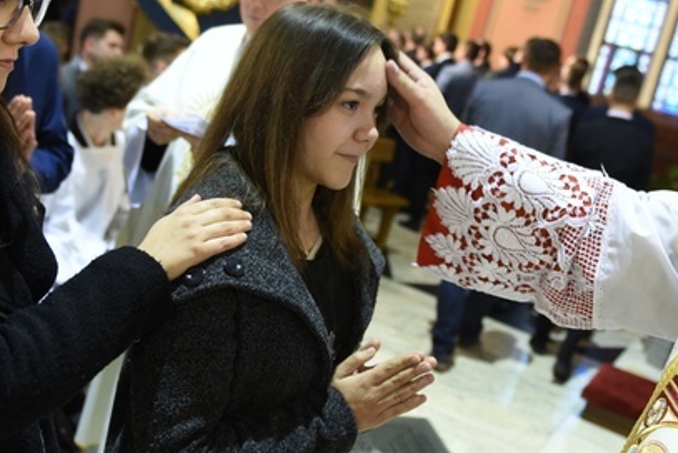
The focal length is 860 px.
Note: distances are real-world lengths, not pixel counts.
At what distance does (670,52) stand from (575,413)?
10012 millimetres

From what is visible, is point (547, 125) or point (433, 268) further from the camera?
point (547, 125)

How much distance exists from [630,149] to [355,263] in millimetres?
5124

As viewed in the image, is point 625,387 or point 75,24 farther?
point 75,24

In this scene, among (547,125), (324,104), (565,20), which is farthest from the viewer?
(565,20)

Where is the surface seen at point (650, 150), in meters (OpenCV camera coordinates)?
(2.41, -0.59, 6.59)

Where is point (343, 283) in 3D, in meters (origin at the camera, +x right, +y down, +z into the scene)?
(0.01, 0.12, 1.86)

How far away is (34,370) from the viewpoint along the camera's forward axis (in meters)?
1.22

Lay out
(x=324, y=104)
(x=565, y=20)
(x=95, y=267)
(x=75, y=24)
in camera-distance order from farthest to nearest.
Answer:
(x=565, y=20), (x=75, y=24), (x=324, y=104), (x=95, y=267)

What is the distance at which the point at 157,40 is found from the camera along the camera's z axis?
4690mm

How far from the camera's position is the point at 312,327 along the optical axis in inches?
60.6

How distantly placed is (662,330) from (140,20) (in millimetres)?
7631

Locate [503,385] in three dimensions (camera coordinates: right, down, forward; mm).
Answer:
(1057, 1018, 5484)

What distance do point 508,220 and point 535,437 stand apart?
330 centimetres

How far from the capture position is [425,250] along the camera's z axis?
189 centimetres

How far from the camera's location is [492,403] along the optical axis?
510 cm

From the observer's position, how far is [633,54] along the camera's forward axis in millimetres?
13698

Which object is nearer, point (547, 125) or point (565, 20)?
point (547, 125)

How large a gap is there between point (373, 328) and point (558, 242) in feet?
13.7

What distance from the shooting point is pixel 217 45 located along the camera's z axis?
3066 mm

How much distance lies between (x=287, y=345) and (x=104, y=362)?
34 cm

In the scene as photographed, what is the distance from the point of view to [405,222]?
9.87 m

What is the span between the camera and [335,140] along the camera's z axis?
1692 mm
